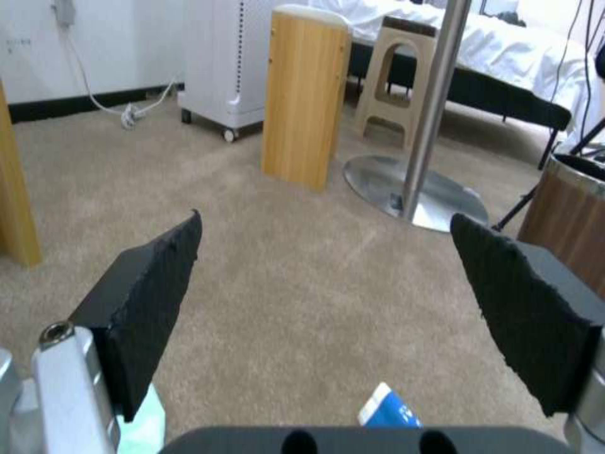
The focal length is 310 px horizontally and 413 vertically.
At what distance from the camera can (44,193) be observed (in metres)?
0.779

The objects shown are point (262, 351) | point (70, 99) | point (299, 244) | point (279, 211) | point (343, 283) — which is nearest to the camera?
point (262, 351)

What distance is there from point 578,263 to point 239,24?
117.0cm

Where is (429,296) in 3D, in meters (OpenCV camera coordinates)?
(0.301, 0.131, 0.728)

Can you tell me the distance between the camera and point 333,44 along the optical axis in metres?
0.923

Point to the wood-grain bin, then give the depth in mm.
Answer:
(567,214), 734 mm

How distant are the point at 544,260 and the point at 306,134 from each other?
959 millimetres

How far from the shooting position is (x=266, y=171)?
1.099 metres

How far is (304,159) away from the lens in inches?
41.28

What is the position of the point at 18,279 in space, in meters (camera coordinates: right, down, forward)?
(-0.523, 0.077, 0.553)

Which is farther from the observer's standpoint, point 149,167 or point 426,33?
point 426,33

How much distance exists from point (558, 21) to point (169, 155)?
101.04 inches

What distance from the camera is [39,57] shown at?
109.5cm

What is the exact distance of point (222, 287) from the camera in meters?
0.633

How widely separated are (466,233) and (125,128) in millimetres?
1380

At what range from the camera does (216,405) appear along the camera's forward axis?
446 mm

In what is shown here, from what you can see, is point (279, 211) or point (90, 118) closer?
point (279, 211)

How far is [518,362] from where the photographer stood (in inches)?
3.60
